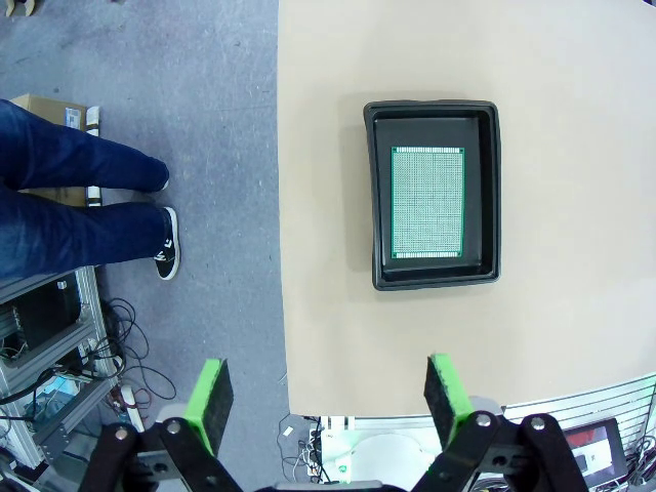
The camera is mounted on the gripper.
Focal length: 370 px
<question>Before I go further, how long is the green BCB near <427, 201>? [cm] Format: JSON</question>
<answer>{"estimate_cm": 12.0}</answer>
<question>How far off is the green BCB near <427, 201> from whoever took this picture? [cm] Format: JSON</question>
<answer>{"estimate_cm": 38.3}</answer>
